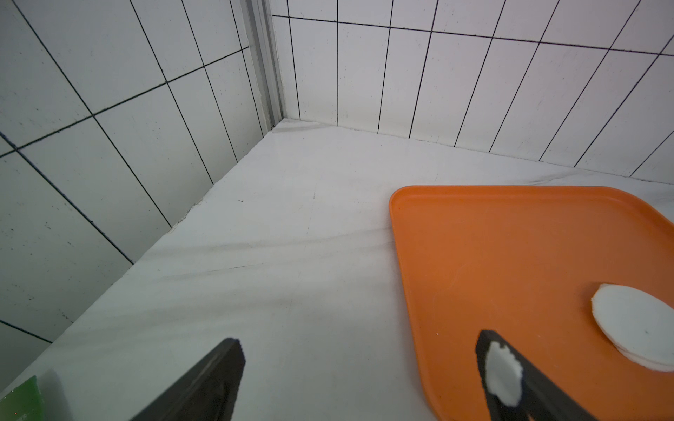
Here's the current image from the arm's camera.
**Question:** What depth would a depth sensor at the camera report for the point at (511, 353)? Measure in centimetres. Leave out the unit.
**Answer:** 7.9

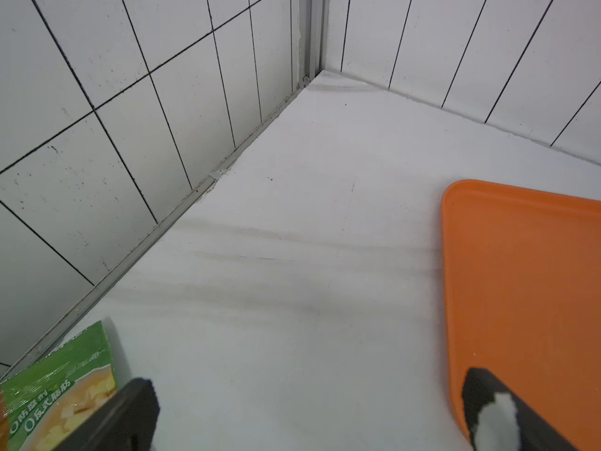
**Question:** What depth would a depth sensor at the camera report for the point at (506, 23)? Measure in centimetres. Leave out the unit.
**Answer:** 35.7

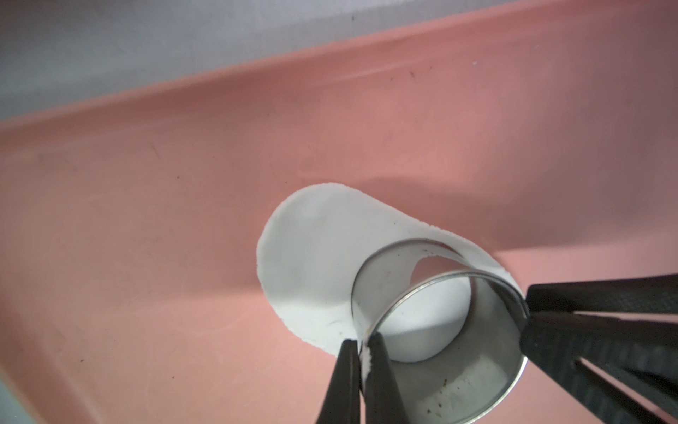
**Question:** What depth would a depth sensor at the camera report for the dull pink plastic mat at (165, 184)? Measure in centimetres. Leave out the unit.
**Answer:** 9.6

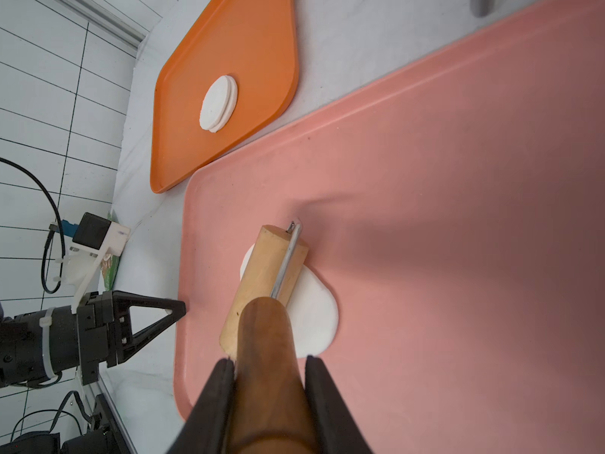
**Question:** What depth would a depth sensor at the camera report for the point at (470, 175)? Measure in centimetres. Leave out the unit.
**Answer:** 15.3

